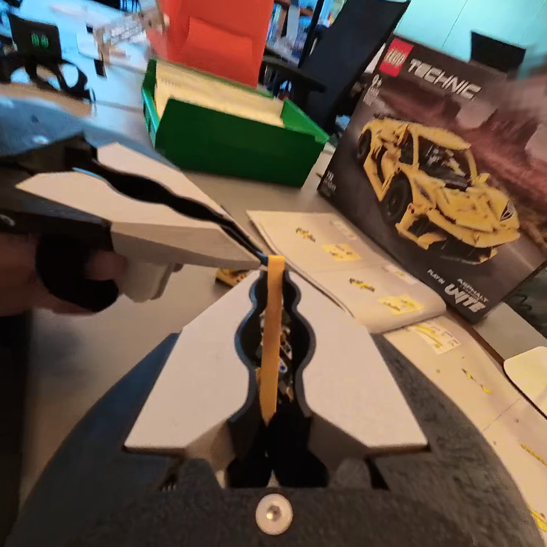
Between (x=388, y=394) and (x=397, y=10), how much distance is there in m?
1.47

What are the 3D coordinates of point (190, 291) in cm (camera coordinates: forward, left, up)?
(31.7, 8.6, -2.2)

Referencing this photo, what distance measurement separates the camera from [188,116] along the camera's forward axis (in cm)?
46.6

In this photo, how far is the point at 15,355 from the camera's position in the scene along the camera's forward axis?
0.20 metres

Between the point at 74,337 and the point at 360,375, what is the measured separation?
244 millimetres

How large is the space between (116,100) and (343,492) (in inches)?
31.31

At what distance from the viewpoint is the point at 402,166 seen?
1.646 feet

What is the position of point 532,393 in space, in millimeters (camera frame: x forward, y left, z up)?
(354, -322, -152)

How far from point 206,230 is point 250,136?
0.43 m

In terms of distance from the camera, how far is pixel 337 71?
1285mm

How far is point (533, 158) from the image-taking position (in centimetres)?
37.7

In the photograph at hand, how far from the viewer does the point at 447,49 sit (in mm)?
4137

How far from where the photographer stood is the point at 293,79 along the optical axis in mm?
1086

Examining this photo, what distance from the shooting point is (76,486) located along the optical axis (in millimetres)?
54

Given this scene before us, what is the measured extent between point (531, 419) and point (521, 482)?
0.10 m

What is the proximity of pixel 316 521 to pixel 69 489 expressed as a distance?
0.05 m

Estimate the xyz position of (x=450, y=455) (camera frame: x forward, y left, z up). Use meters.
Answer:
(0.057, -0.036, -0.038)

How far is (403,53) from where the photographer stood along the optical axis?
0.49 metres
